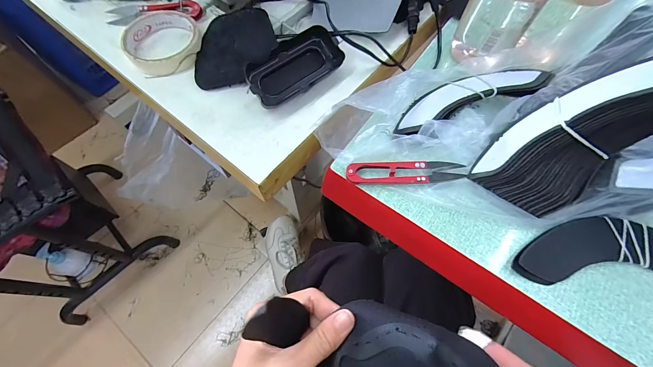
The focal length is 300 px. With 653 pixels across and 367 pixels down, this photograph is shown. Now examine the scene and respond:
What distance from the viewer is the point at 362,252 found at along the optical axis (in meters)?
0.502

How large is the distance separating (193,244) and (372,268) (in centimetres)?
78.5

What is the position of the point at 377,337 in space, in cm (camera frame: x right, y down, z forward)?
(3.7, 11.3, 21.7)

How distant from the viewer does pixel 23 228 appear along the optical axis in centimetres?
58.7

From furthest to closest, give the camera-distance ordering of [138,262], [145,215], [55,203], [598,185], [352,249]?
[145,215] → [138,262] → [55,203] → [352,249] → [598,185]

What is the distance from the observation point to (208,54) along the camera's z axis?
0.347 meters

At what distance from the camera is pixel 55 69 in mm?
1190

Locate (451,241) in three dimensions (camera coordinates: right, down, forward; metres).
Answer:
(0.116, 0.054, 0.274)

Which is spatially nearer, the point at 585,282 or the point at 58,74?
the point at 585,282

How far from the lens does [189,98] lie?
0.329 metres

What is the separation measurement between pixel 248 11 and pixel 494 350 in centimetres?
43.6

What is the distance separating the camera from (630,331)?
0.807 ft

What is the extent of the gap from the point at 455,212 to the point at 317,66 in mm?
221

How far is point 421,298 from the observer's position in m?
0.408

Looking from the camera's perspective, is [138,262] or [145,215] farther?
[145,215]

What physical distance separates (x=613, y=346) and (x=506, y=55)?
291mm

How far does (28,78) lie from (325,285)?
50.81 inches

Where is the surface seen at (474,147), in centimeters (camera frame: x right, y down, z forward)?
(14.8, -3.6, 29.6)

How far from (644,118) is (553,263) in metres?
0.133

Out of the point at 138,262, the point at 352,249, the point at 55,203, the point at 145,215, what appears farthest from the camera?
the point at 145,215

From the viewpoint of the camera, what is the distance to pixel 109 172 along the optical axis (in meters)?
1.160

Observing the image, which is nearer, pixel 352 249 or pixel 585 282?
pixel 585 282

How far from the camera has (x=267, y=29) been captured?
1.161 ft
